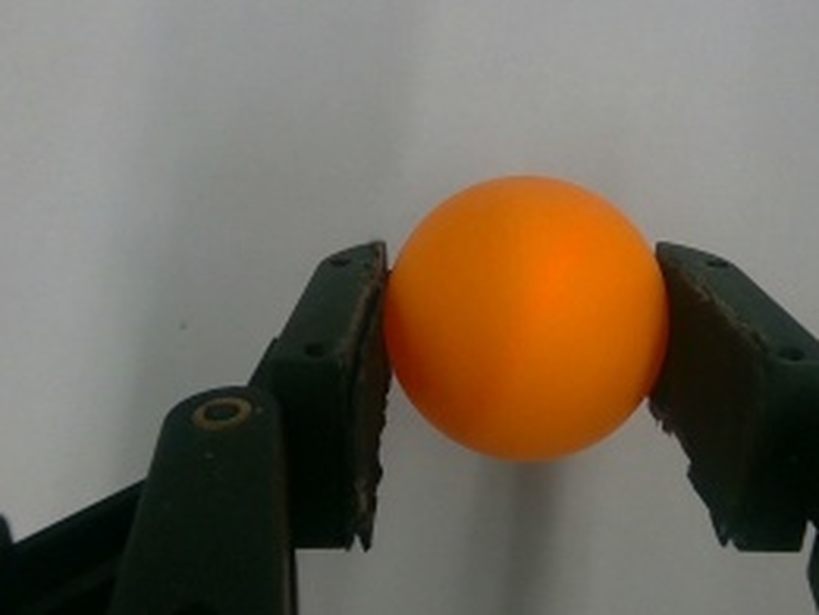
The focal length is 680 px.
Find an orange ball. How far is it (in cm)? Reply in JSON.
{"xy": [522, 309], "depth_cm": 7.5}
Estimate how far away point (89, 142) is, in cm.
16.8
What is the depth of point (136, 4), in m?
0.17
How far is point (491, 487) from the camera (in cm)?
14.7
